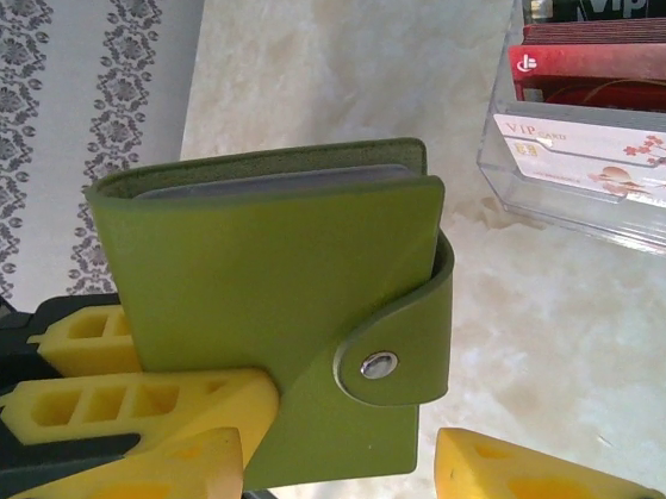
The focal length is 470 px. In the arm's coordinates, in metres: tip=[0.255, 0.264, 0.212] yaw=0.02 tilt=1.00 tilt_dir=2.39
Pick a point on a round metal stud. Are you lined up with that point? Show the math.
Round metal stud: at (379, 365)
Where the gripper would land if lowered vertically: (646, 393)
Offset right in the picture ≈ -0.013 m
Offset up in the picture ≈ 0.016 m
Picture right, in the arm's axes = (cos(yaw), sin(yaw)) = (cos(0.02), sin(0.02)) = (1.000, 0.020)
Picture up, in the arm's axes = (-sin(yaw), cos(yaw)) = (-0.020, 1.000)
Move = offset right · picture right + offset up · picture up = -0.013 · (1.000, 0.020) + 0.016 · (-0.020, 1.000) = (-0.013, 0.016) m
Goal = tip + move = (0.255, 0.264) + (-0.013, 0.016) = (0.242, 0.280) m
Distance to move = √((-0.013)² + 0.016²) = 0.021 m
Lined up (within 0.02 m)? 0.021 ≥ 0.02, so no
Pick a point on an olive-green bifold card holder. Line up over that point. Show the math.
Olive-green bifold card holder: at (265, 305)
Where the gripper would land if lowered vertically: (646, 393)
Offset right in the picture ≈ -0.020 m
Offset up in the picture ≈ 0.030 m
Picture right, in the arm's axes = (cos(yaw), sin(yaw)) = (cos(0.02), sin(0.02)) = (1.000, 0.020)
Picture up, in the arm's axes = (-sin(yaw), cos(yaw)) = (-0.020, 1.000)
Move = offset right · picture right + offset up · picture up = -0.020 · (1.000, 0.020) + 0.030 · (-0.020, 1.000) = (-0.021, 0.030) m
Goal = tip + move = (0.255, 0.264) + (-0.021, 0.030) = (0.234, 0.294) m
Distance to move = √((-0.021)² + 0.030²) = 0.037 m
Lined up to begin with (within 0.02 m)? 0.037 ≥ 0.02, so no
